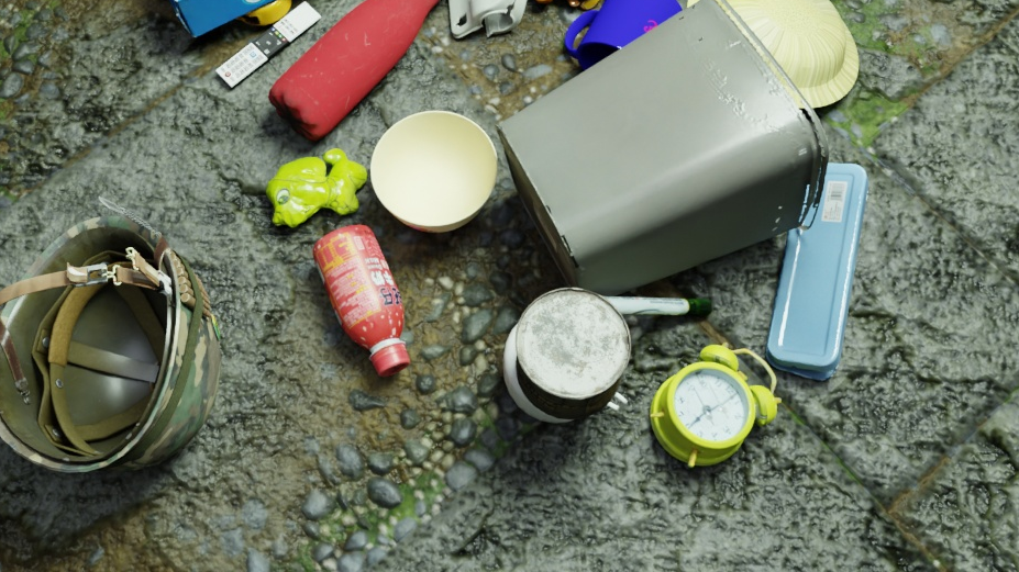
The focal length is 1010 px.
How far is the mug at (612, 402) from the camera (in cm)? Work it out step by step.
Edge pixels: (510, 331), (626, 404)
True size ≈ 12.1 cm
Apparent size = √((626 - 510)² + (404 - 331)²) = 137 px
Depth = focal length · true size / apparent size = 1010 · 12.1 / 137 = 89.2 cm
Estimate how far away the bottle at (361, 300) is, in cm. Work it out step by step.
Edge pixels: (337, 228), (395, 373)
True size ≈ 14.3 cm
Apparent size = √((395 - 337)² + (373 - 228)²) = 156 px
Depth = focal length · true size / apparent size = 1010 · 14.3 / 156 = 92.6 cm
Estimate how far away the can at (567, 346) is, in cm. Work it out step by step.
Edge pixels: (565, 287), (565, 421)
True size ≈ 10.9 cm
Apparent size = 421 - 287 = 134 px
Depth = focal length · true size / apparent size = 1010 · 10.9 / 134 = 82.2 cm
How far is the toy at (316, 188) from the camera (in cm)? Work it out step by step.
Edge pixels: (267, 196), (367, 172)
True size ≈ 10.1 cm
Apparent size = √((367 - 267)² + (196 - 172)²) = 103 px
Depth = focal length · true size / apparent size = 1010 · 10.1 / 103 = 99.0 cm
